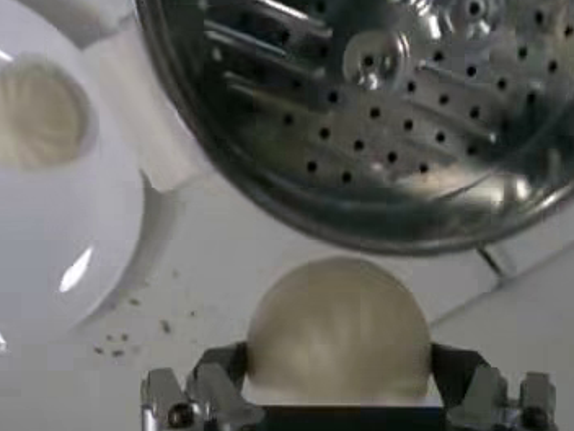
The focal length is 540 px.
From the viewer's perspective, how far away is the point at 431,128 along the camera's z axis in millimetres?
345

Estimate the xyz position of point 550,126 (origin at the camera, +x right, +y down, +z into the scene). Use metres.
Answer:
(0.172, -0.058, 0.340)

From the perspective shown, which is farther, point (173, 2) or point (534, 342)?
point (534, 342)

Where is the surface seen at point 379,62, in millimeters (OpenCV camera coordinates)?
(57, -94, 329)

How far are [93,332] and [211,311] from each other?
0.114 metres

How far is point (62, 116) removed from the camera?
17.03 inches

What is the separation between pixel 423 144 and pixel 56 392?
0.439 metres

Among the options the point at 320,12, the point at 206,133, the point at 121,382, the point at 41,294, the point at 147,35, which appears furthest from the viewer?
the point at 121,382

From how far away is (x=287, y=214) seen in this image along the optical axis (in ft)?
0.915

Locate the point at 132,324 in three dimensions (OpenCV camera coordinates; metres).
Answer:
(-0.151, 0.107, 0.529)

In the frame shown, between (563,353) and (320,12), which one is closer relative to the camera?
(320,12)

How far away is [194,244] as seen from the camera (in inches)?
20.05

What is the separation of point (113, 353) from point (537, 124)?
436 mm

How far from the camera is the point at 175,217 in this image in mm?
499

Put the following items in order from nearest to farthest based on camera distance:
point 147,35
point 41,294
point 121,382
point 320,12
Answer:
point 147,35
point 320,12
point 41,294
point 121,382

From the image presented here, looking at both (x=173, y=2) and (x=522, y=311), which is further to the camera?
(x=522, y=311)

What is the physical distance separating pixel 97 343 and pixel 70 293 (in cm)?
6.4

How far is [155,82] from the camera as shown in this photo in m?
0.263

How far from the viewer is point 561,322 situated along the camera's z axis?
0.577 metres

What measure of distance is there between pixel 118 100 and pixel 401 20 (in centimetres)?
17.2

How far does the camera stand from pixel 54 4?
42.8cm

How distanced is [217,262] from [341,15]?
0.907ft

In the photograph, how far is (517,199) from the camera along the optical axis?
302 mm
